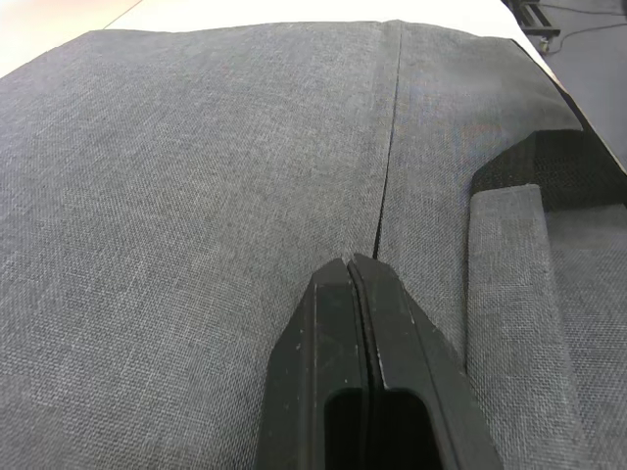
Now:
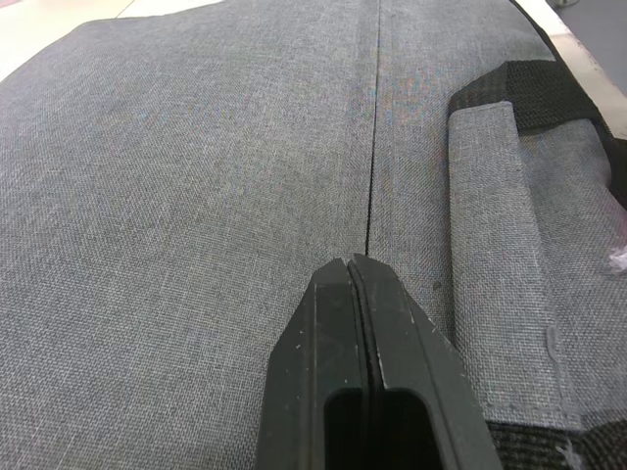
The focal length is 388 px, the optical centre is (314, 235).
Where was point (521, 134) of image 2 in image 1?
[544, 214]
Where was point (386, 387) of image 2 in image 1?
on the gripper
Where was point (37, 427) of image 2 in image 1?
out of view
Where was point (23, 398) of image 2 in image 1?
out of view
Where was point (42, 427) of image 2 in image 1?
out of view
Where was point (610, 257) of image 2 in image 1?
out of view
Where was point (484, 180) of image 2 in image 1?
[508, 272]
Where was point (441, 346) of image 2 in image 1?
on the gripper
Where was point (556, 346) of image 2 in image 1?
moved
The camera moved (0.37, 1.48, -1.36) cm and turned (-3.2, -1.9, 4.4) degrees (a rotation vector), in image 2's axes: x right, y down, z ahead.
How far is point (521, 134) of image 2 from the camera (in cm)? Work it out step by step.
In image 1: (544, 214)
Lens distortion: small
With the camera's turn undone = (544, 214) rotated by (3.2, 1.9, -4.4) degrees = (560, 173)
Disparity in x = 560 - 521 = 39 px
Pixels from centre = 560 - 314 = 246 px
Depth = (focal length * move right - pixels from centre * move ahead) / disparity = (388 * 0.37 - 246 * (-1.36)) / 39 = (143.56 - (-334.56)) / 39 = 478.12 / 39 = 12.3 cm
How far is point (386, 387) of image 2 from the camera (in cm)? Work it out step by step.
In image 1: it moves with the camera, so can't triangulate
Estimated depth: about 5.6 cm
